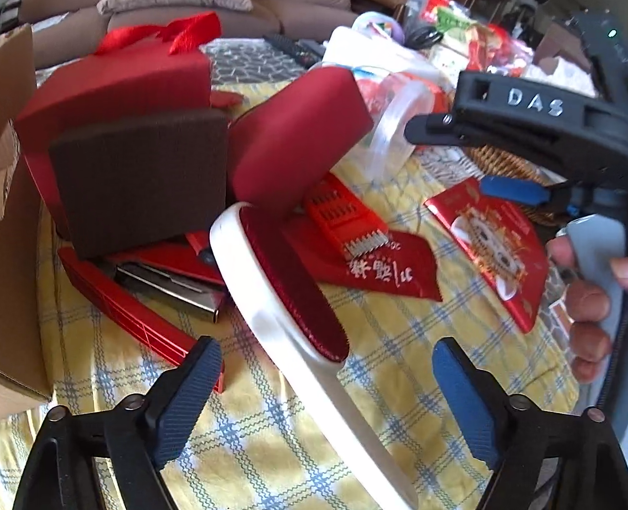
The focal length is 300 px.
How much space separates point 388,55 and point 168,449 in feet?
1.58

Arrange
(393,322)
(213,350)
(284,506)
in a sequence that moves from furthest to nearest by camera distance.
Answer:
(393,322)
(284,506)
(213,350)

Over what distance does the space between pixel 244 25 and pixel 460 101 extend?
106.2cm

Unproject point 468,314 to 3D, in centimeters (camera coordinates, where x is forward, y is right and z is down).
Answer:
(23.9, 13.6, 5.3)

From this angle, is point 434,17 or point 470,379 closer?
point 470,379

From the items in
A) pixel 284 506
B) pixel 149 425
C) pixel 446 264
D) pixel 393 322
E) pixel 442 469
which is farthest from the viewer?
pixel 446 264

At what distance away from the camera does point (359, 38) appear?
0.39 m

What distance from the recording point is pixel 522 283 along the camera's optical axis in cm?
25.4

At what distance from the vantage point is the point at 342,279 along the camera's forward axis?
0.22m

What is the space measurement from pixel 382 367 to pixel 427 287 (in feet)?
0.28

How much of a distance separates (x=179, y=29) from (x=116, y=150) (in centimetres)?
13.8

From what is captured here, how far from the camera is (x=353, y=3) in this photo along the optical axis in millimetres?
1287

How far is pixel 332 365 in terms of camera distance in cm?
14.4

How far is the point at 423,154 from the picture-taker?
0.39m

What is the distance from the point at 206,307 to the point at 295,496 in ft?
0.40

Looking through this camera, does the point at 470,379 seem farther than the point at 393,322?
No

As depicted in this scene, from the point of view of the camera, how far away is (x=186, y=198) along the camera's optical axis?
0.564 feet

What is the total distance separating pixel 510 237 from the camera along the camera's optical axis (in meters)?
0.30

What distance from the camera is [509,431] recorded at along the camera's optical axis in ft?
0.19

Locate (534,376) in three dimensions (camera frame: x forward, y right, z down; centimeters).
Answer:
(21.4, 21.0, 11.6)

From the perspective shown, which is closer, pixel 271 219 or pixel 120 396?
pixel 120 396

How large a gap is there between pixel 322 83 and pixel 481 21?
671 millimetres

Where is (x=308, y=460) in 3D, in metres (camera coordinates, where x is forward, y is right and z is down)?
(0.144, -0.005, 0.118)
